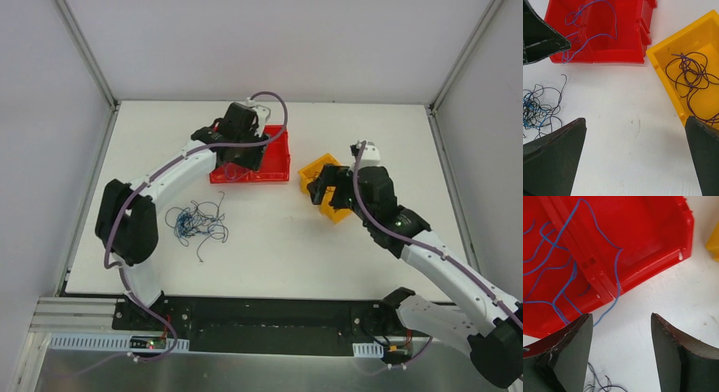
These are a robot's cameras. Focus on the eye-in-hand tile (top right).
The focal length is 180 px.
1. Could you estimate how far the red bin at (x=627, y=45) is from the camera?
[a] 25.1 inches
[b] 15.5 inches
b
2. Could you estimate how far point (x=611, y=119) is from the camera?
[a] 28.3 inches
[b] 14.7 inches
b
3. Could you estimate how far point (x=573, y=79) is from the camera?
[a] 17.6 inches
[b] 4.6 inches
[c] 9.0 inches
a
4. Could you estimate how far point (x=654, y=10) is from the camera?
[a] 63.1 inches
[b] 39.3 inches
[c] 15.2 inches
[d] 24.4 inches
c
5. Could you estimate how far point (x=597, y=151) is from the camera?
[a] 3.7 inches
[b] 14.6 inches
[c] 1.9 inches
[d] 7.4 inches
b
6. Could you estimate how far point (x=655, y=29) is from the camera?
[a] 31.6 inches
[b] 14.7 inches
b
